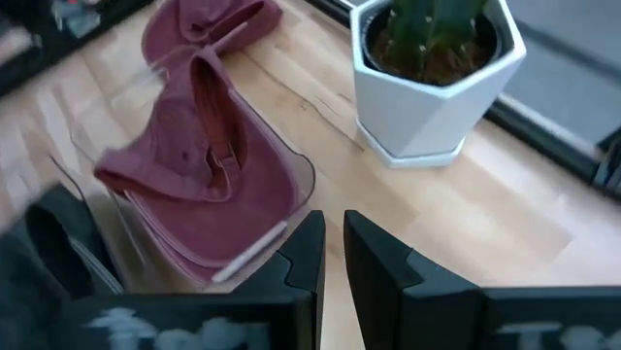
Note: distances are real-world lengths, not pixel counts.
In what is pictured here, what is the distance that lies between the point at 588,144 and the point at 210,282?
40.8cm

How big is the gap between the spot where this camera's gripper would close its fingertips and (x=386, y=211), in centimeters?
24.5

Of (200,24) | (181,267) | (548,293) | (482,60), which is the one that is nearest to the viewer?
(548,293)

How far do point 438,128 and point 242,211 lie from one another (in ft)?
0.702

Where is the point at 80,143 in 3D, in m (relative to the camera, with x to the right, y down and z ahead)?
(-0.347, -0.047, 0.475)

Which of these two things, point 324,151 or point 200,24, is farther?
point 200,24

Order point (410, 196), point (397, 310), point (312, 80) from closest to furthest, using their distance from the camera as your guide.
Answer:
point (397, 310) < point (410, 196) < point (312, 80)

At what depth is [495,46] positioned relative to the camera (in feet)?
0.831

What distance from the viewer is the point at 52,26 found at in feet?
1.788

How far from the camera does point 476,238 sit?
312mm

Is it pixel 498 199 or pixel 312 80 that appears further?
pixel 312 80

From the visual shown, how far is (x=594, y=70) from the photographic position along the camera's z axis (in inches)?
53.15

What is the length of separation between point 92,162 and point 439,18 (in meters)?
0.475

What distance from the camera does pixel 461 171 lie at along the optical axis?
0.345 metres

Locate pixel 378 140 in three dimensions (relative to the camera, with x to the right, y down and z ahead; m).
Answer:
(0.076, -0.037, 0.345)

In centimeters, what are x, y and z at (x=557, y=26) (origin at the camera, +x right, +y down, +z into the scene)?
(117.7, -69.7, 148.0)

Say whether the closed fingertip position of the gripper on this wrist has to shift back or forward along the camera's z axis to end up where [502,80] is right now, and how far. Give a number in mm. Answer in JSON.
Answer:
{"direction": "forward", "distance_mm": 136}

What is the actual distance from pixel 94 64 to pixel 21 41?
0.177m

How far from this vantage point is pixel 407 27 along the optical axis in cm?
24.5

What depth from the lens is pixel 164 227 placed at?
308 millimetres

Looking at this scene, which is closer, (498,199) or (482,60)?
(482,60)

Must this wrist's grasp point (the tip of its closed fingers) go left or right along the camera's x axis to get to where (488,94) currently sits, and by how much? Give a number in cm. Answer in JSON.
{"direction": "right", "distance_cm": 13.5}

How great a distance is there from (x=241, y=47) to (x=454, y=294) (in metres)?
0.503

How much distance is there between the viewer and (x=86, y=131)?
0.484 metres

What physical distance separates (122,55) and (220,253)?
0.432 metres

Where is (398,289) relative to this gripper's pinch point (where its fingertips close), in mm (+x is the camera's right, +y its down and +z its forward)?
(7, 4, -48)

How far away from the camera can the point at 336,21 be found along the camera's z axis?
19.03 inches
